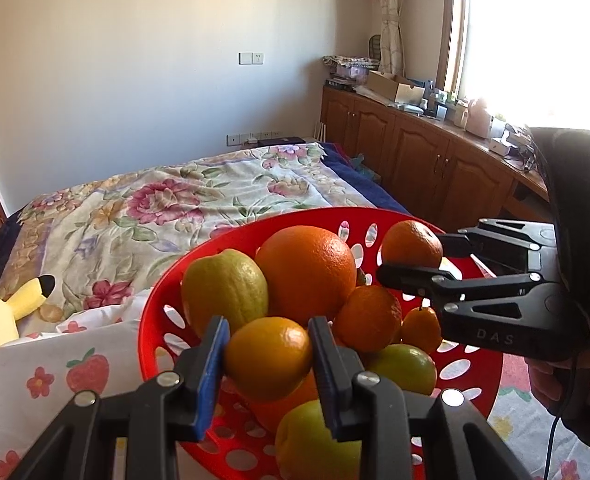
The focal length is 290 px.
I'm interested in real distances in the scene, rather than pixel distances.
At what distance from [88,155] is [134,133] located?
13.94 inches

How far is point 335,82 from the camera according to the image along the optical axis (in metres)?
1.86

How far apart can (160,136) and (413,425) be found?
1992mm

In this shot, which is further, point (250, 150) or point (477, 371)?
point (250, 150)

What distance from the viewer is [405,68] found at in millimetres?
1666

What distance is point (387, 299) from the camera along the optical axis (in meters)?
0.18

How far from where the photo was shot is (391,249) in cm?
18.9

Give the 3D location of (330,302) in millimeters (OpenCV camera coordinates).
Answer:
(25, 42, 192)

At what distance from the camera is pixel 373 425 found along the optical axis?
60mm

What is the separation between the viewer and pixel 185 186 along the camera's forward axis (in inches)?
39.38

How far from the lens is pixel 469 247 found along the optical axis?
0.19 meters

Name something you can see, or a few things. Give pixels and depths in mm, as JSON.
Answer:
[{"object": "strawberry-print cloth", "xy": [55, 371], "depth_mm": 179}, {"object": "lemon", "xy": [224, 294], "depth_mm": 157}, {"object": "red basket", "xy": [162, 315], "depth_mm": 157}, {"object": "large orange", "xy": [306, 273], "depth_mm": 189}, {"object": "small yellow-orange mandarin", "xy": [269, 359], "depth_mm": 90}]

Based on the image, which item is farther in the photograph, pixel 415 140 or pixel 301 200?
pixel 415 140

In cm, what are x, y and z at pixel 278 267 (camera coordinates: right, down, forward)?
(-1.1, 1.9, 19.2)

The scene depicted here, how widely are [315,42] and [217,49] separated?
71.9cm

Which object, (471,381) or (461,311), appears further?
(471,381)

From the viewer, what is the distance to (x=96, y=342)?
21.6cm

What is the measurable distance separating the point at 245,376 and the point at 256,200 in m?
0.92
